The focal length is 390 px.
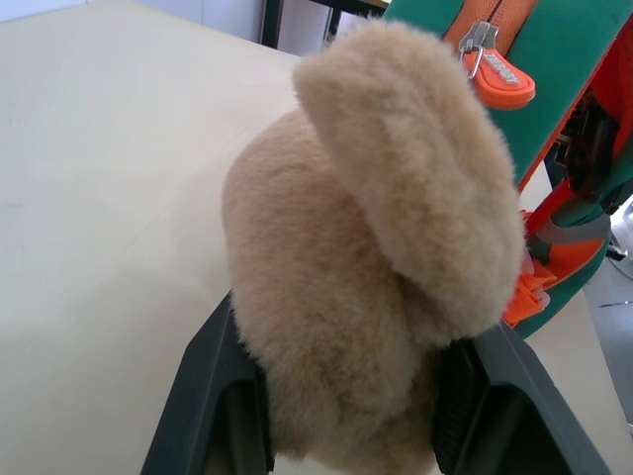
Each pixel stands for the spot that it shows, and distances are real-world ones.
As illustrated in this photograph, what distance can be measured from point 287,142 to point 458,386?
50 mm

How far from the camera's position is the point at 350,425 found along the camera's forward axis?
0.064 meters

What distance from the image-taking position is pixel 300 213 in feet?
0.203

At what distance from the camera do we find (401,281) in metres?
0.061

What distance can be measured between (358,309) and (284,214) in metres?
0.019

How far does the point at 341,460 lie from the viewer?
0.069m

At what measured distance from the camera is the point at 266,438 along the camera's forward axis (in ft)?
0.198

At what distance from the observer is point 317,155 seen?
0.214 feet

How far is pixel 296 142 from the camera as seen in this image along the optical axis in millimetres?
68

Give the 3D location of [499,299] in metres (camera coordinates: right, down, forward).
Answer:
(0.029, 0.009, 0.061)

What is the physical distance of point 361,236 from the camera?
0.198ft

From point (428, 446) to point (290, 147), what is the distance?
5.8 centimetres

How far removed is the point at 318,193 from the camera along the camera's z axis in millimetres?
62

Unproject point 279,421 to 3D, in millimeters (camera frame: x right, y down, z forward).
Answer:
(-6, 28, 60)

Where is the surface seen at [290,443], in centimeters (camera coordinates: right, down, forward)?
(-0.4, 3.3, 6.2)

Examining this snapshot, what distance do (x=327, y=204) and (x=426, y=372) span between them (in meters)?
0.033

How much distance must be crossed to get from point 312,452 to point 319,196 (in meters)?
0.043
